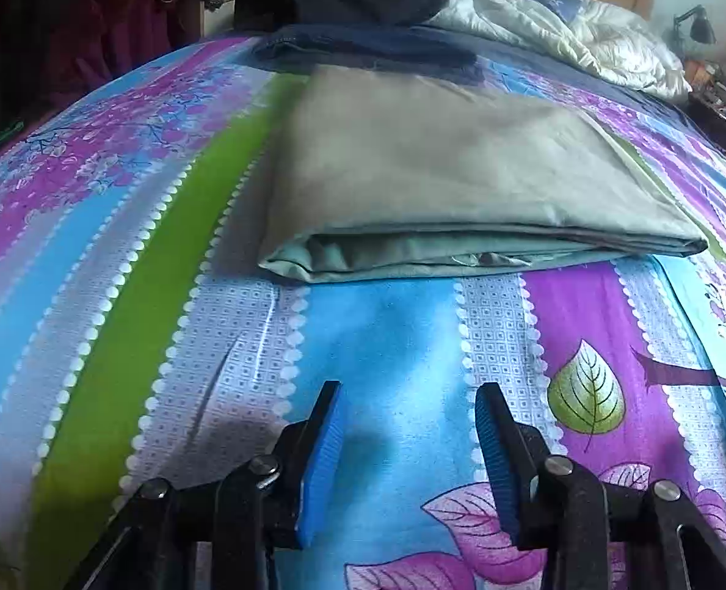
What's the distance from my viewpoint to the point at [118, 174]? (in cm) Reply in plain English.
In this image, the depth of the point at [118, 174] is roughly 23.2 cm.

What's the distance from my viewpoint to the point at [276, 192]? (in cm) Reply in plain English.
In this image, the depth of the point at [276, 192] is roughly 18.4 cm.

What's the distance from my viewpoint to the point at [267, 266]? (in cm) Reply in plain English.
In this image, the depth of the point at [267, 266] is roughly 16.7 cm.

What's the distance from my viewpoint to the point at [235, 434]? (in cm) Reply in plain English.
In this image, the depth of the point at [235, 434] is roughly 12.6 cm.

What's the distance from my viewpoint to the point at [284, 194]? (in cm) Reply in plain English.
In this image, the depth of the point at [284, 194] is roughly 17.8 cm.

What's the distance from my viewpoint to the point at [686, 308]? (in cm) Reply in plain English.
In this image, the depth of the point at [686, 308] is roughly 18.6 cm.

